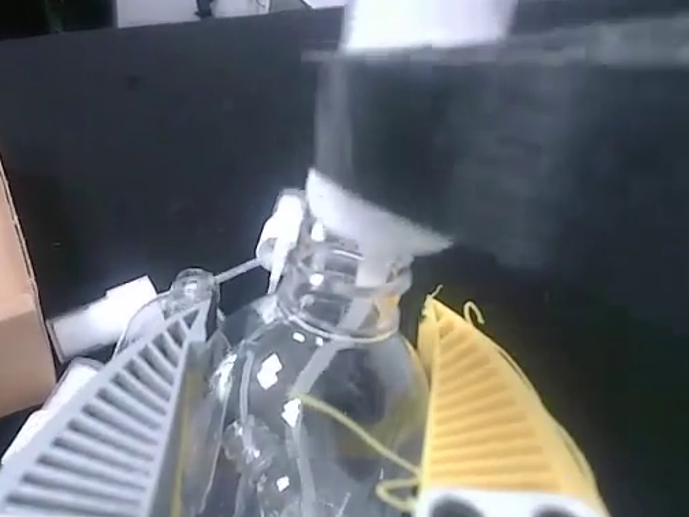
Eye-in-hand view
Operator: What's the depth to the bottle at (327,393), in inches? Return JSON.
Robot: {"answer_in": 4.2}
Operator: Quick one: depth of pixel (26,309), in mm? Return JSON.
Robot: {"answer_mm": 223}
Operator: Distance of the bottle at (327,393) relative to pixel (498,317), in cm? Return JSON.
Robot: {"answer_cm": 23.7}
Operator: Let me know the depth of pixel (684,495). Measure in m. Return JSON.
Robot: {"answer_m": 0.264}
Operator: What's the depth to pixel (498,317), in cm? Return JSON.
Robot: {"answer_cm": 32.9}
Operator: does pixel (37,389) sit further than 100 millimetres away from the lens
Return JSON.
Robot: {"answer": true}
